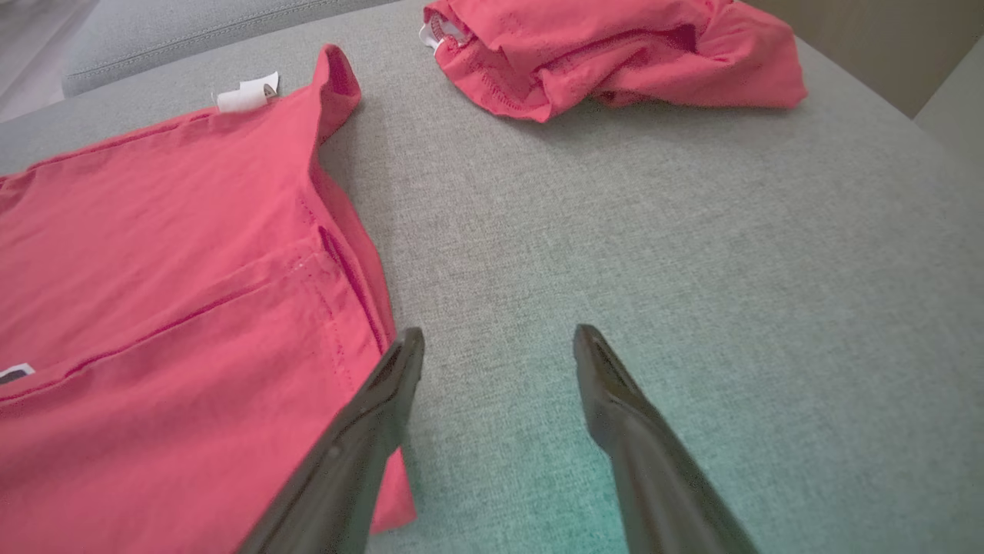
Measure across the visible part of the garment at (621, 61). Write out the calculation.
Physical size ~ 19.1 cm
Endpoints: (437, 61), (797, 61)
Size in pixels = 797 - 437 = 360 px
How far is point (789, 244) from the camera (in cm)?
15.3
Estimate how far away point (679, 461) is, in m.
0.065
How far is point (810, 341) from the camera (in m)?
0.135
